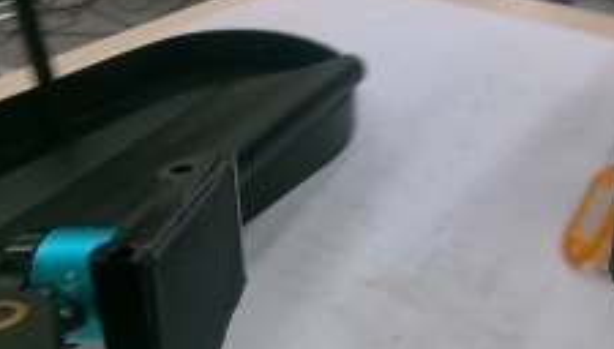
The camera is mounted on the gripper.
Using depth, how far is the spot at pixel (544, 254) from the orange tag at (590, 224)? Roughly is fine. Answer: about 36 mm
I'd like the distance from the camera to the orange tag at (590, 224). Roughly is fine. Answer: about 275 mm
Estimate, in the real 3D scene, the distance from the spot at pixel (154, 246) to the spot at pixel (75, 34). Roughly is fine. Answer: about 2263 mm
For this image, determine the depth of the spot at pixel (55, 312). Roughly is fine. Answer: about 68 mm
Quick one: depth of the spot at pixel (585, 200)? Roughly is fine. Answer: about 290 mm
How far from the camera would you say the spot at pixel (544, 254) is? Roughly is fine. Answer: about 260 mm
